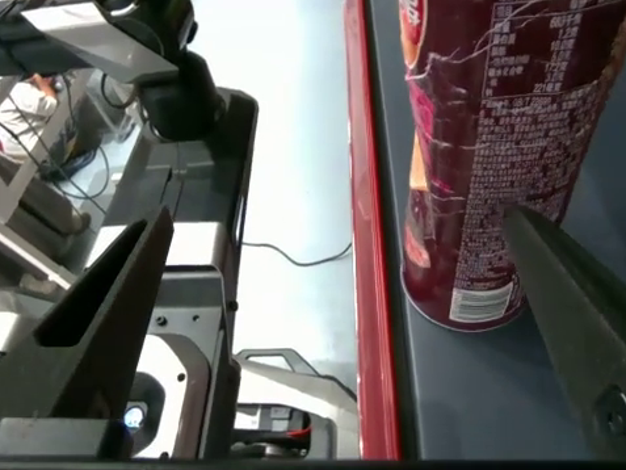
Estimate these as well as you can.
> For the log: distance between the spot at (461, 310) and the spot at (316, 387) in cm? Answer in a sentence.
A string stretched from the spot at (461, 310) to the spot at (316, 387) would measure 79.5 centimeters.
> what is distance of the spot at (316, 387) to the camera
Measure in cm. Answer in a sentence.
Relative to the camera, the spot at (316, 387) sits at a depth of 92.9 centimeters.
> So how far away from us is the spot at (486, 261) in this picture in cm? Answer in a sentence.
The camera is separated from the spot at (486, 261) by 16.7 centimeters.
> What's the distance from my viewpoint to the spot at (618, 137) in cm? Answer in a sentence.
The estimated depth of the spot at (618, 137) from the camera is 24.5 centimeters.
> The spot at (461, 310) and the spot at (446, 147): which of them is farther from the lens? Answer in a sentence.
Depth comparison of the spot at (461, 310) and the spot at (446, 147): the farther is the spot at (461, 310).
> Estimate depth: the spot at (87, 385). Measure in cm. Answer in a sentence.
The distance between the lens and the spot at (87, 385) is 7.8 centimeters.
